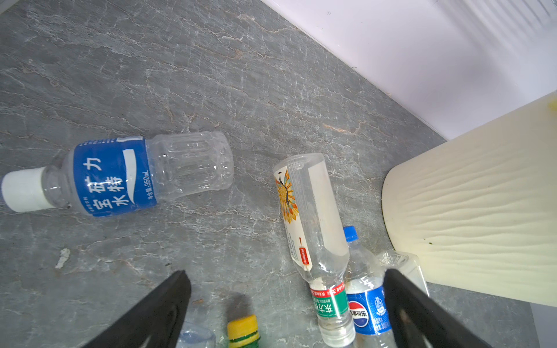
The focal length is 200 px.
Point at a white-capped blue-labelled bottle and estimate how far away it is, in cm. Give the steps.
Pixel: (117, 175)
Edges: (113, 138), (121, 213)
Span in the image = √((121 - 113)² + (213 - 138)²) = 75 px
Physical span ≈ 6.0 cm
Depth = focal length · physical span / span in the image = 200 · 6.0 / 75 = 16.0 cm
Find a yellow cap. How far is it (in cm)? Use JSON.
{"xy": [242, 332], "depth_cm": 18.8}
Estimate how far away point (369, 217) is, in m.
0.348
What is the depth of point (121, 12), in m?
0.260
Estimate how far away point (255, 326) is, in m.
0.197
